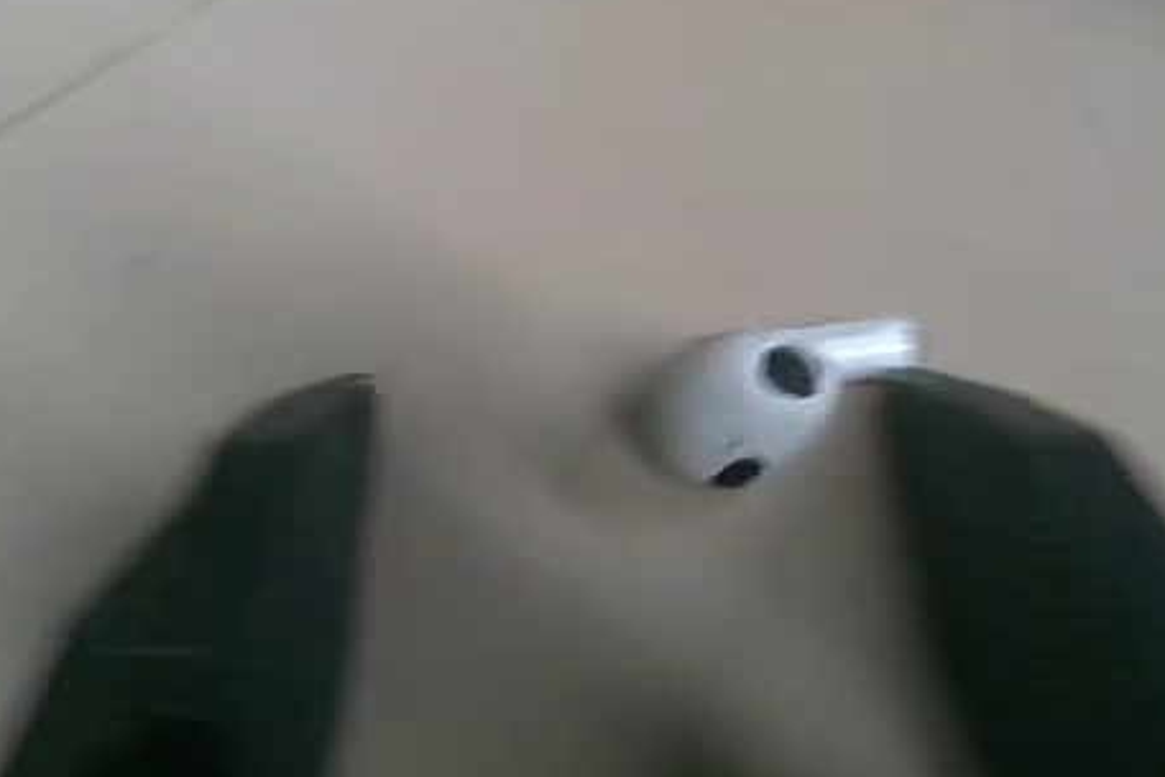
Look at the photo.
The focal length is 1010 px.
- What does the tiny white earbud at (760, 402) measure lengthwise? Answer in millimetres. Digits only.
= 27
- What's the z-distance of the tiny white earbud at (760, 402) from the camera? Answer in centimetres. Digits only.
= 9.4
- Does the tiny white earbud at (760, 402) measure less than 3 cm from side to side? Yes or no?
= Yes.
